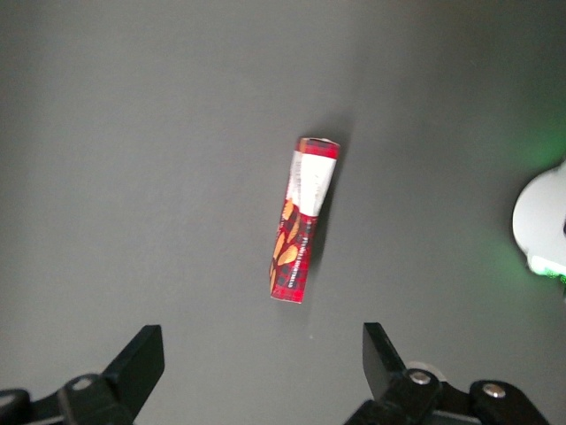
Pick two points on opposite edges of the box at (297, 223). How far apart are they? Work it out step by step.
Real size: about 21.3 cm
Edges: (279, 300), (319, 138)
Size in the image = sqrt((319 - 279)^2 + (300 - 138)^2) = 167 px
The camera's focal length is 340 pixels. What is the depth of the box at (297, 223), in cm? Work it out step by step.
Distance = focal length * real size / size in the image = 340 * 21.3 / 167 = 43.4 cm
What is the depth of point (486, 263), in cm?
56.2
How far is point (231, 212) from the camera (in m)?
0.526
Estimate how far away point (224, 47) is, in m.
0.477
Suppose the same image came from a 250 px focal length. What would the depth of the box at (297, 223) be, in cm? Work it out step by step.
Distance = focal length * real size / size in the image = 250 * 21.3 / 167 = 31.9 cm
